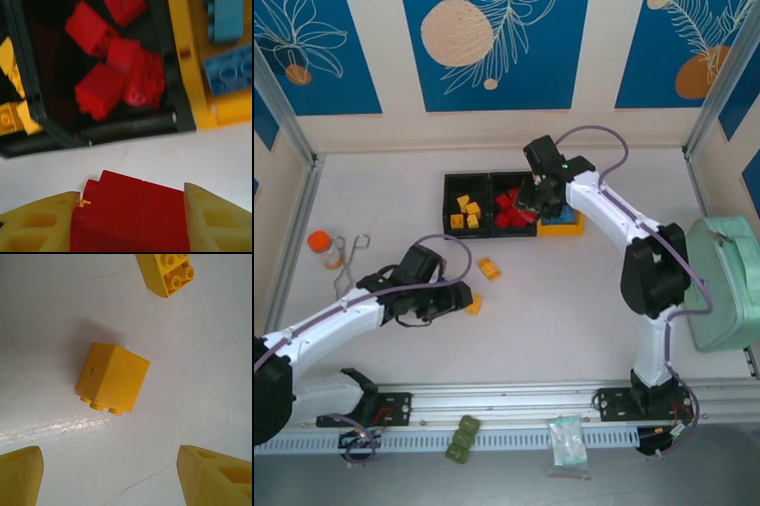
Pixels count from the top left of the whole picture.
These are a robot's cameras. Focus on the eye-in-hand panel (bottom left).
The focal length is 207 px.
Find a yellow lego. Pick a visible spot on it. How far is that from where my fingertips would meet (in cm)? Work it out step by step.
Where the fingertips would meet: at (109, 456), depth ≈ 9.4 cm
Yellow lego: at (112, 378), depth ≈ 13.0 cm
Ahead = object depth − fingertip depth = 13.0 − 9.4 = 3.6 cm
Right of the fingertips ≈ 0.2 cm
Down from the fingertips ≈ -3.6 cm
Straight-line distance = √(ahead² + right² + down²) = √(3.6² + 0.2² + (-3.6)²) = 5.1 cm
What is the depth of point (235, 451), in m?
0.303
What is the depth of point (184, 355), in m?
0.205
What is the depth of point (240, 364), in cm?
26.0
